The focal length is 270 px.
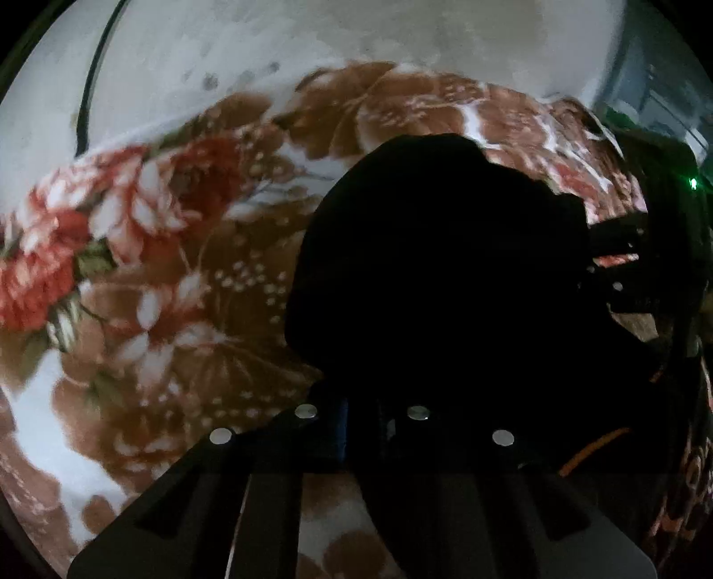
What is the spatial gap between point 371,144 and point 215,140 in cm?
13.2

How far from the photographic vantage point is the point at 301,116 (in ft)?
0.652

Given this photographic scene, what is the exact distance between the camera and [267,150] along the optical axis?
18.3 centimetres

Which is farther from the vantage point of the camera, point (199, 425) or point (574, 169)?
point (574, 169)

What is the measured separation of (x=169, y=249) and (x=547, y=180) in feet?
1.377

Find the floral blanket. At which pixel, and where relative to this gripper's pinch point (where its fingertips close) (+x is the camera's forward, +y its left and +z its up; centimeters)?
(169, 285), offset (-0.3, 10.8, 4.0)

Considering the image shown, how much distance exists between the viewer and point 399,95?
0.233 m

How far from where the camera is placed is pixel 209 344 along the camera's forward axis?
12.0 cm

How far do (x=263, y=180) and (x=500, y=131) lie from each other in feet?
0.979

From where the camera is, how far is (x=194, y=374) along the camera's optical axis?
0.110 metres

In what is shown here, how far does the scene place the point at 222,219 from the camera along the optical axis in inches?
6.18

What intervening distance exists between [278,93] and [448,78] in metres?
0.208

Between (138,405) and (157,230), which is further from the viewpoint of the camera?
(157,230)

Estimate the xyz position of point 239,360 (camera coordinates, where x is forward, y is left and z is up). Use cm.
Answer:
(12.0, 5.9, -3.2)

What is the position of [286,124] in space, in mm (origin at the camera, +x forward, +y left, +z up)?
(193, 63, 143)

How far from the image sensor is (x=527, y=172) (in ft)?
0.882

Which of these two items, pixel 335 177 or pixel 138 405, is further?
pixel 335 177

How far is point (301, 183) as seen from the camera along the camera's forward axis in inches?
7.22
